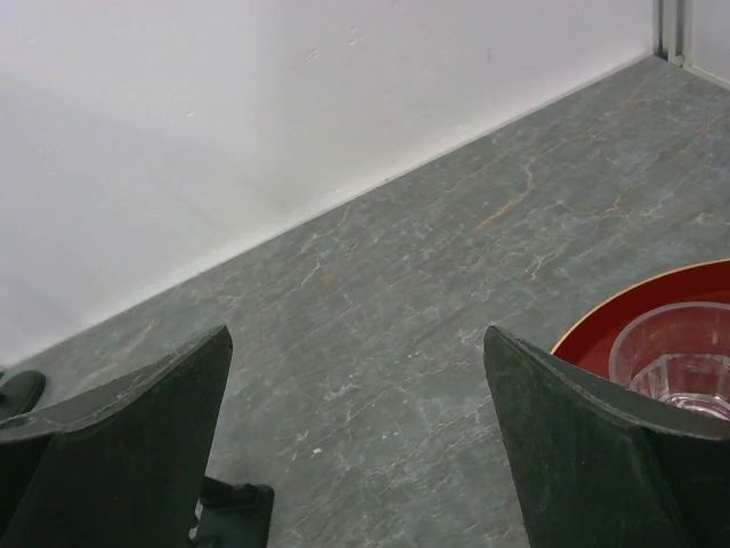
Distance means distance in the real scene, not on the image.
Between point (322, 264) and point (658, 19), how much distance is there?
52.0 cm

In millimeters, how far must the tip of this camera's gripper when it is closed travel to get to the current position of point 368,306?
331

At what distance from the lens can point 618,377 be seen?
236mm

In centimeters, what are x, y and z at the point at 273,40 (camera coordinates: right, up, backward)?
(-10.6, 27.6, -52.1)

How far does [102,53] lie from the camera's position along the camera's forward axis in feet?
1.669

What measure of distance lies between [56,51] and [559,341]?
60.5 cm

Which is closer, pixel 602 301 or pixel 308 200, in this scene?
pixel 602 301

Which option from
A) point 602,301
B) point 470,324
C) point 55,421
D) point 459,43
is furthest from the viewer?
point 459,43

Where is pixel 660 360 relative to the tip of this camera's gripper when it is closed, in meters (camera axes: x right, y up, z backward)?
(0.178, -0.030, -0.112)

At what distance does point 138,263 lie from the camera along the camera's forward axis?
70.3 centimetres

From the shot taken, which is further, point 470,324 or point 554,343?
point 470,324

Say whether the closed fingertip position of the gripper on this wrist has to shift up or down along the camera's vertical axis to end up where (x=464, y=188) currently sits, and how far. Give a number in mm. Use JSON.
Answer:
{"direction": "up", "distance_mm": 124}

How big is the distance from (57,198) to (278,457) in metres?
0.492

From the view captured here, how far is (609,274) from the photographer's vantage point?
0.377 metres

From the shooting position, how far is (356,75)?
0.559m

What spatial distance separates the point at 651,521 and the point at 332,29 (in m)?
0.566

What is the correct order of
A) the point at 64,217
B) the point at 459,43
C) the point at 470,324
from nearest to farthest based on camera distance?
the point at 470,324
the point at 459,43
the point at 64,217

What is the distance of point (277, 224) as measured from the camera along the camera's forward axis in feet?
2.211

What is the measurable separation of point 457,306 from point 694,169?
0.252 metres

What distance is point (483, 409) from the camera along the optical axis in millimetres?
349

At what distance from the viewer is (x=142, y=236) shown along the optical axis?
673 mm

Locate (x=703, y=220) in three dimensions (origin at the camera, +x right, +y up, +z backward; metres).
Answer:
(0.286, 0.045, -0.371)

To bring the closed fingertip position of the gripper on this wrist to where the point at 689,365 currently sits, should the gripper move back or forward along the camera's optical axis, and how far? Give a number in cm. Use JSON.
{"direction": "forward", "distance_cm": 11.5}

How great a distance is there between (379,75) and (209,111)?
0.221 meters

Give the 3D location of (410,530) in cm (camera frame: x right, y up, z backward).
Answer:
(3.3, -18.1, -31.4)

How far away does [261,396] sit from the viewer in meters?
0.461
